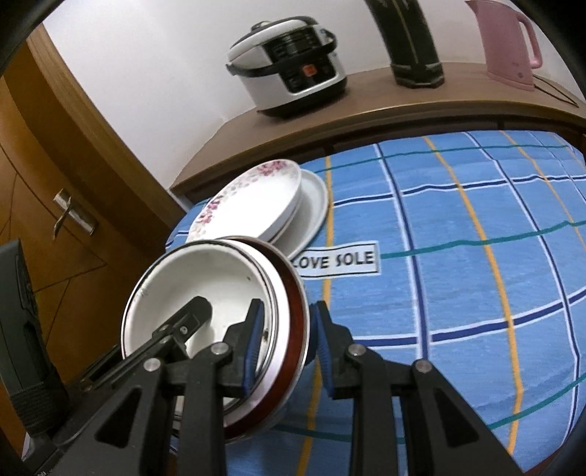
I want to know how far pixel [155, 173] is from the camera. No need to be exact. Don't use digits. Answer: four hundred thirty-three millimetres
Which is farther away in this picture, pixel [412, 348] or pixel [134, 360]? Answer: pixel [412, 348]
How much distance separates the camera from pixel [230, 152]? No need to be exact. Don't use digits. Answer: four hundred thirteen millimetres
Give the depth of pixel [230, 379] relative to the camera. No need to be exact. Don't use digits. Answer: sixty-five millimetres
